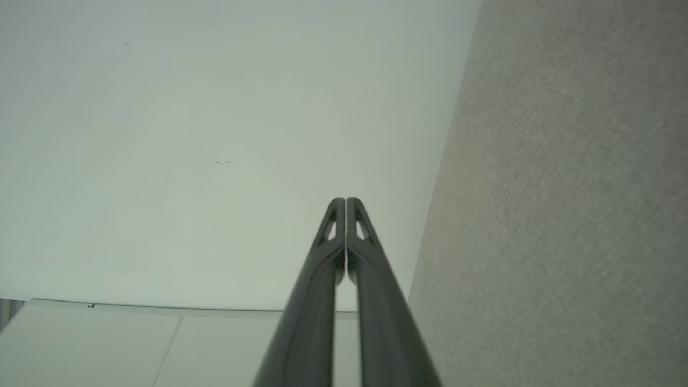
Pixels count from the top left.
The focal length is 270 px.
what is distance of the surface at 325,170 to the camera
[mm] About 700 millimetres
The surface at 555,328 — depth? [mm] About 173 millimetres
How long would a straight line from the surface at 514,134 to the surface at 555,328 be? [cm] About 15.0 centimetres
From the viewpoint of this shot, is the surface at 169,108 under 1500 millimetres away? Yes
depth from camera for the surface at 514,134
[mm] About 220 millimetres
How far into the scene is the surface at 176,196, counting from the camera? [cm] About 77.3 centimetres
